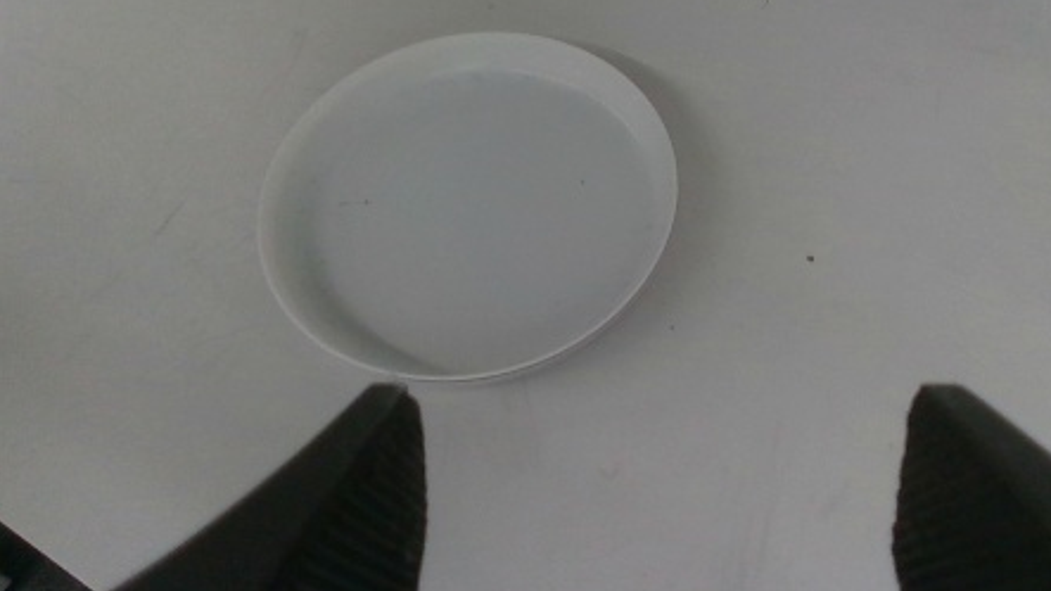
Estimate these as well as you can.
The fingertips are 28.9 centimetres off the table.
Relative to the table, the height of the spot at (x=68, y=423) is 0.0 centimetres.
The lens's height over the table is 40.5 centimetres.
